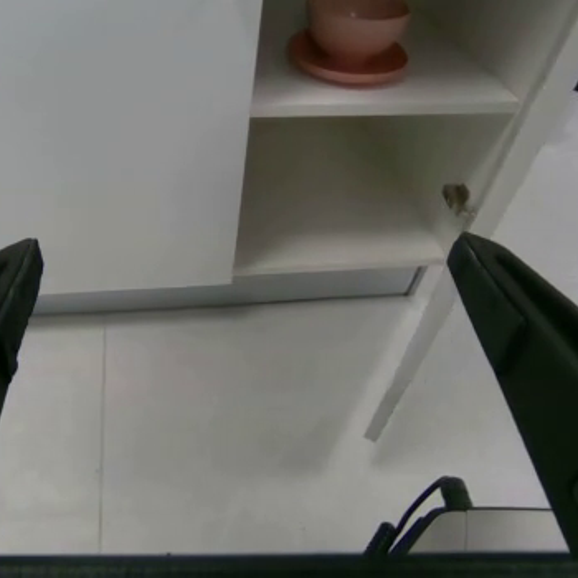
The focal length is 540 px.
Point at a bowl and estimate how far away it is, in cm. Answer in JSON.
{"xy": [347, 18], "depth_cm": 68.9}
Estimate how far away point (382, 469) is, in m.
0.773
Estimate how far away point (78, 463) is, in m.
0.756
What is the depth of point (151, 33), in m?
0.567
